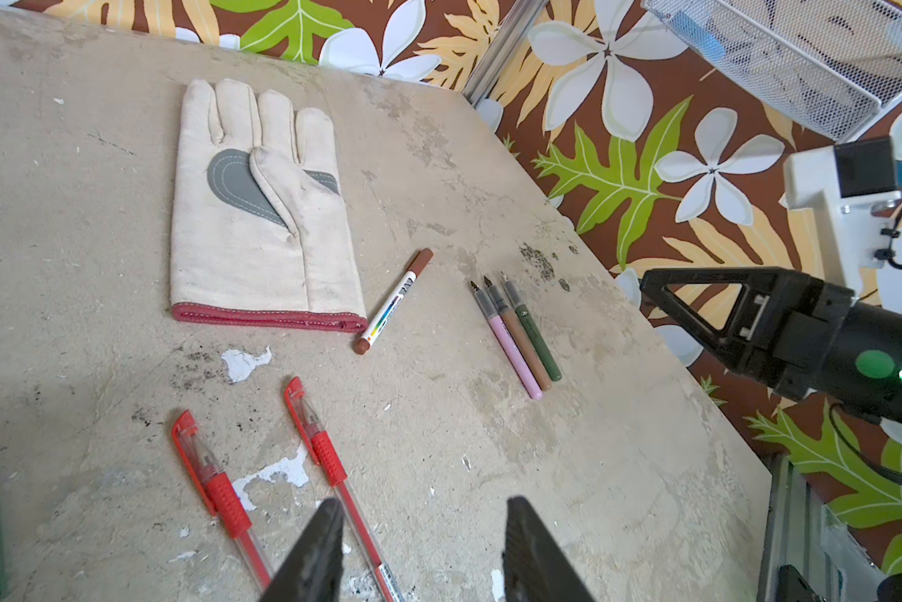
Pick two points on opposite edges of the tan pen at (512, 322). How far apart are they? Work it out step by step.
Physical span ≈ 12.0 cm
Endpoints: (487, 277), (549, 389)
Apparent span = √((549 − 487)² + (389 − 277)²) = 128 px
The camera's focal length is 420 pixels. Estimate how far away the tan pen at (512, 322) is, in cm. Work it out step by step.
Depth = focal length × physical span ÷ apparent span = 420 × 12.0 ÷ 128 = 39.4 cm
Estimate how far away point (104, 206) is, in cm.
27.2
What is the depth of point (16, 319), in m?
0.213
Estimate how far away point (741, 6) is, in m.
0.531
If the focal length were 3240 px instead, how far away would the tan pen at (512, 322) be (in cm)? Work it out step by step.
Depth = focal length × physical span ÷ apparent span = 3240 × 12.0 ÷ 128 = 303.8 cm
